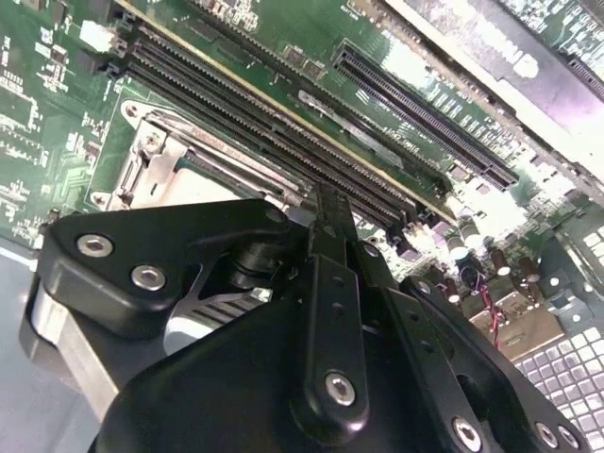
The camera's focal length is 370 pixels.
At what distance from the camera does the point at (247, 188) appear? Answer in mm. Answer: 174
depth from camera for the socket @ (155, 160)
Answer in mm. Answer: 166
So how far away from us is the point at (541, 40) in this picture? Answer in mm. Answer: 70
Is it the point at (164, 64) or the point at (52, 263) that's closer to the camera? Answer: point at (52, 263)
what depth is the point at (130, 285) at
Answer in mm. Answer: 67
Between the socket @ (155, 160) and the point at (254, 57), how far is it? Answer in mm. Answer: 64
